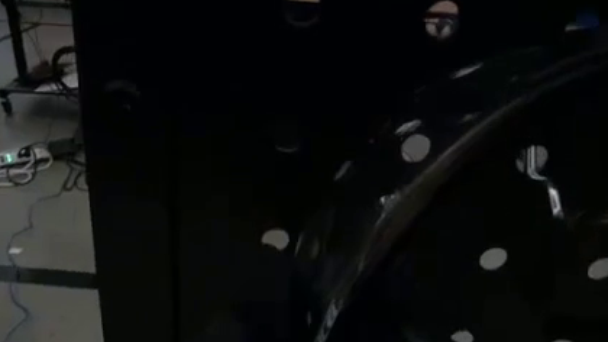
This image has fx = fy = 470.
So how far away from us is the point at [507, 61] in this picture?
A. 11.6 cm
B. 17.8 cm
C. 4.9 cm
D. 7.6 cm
A

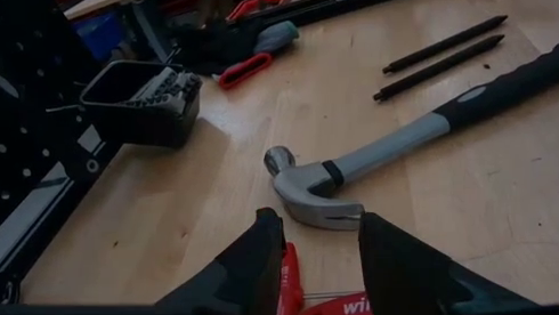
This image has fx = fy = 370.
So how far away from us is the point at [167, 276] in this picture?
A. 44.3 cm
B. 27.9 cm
B

